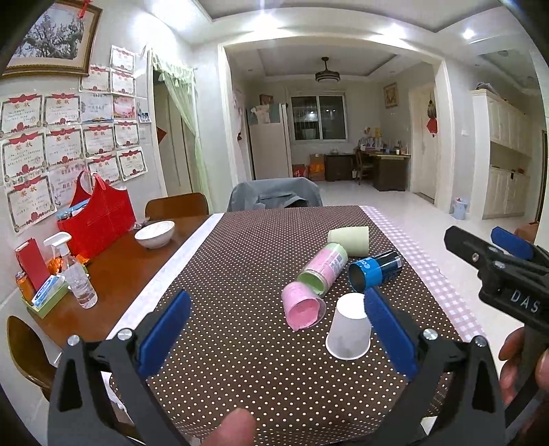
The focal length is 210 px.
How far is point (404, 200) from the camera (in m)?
3.053
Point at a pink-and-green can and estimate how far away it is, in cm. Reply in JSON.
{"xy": [324, 269], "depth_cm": 38.4}
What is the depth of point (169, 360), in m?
0.268
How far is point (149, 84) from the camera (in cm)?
117.8
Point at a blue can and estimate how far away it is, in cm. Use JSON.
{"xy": [373, 269], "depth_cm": 36.6}
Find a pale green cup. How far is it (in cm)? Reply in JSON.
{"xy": [349, 240], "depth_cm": 48.6}
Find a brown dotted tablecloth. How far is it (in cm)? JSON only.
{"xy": [240, 268], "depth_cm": 52.1}
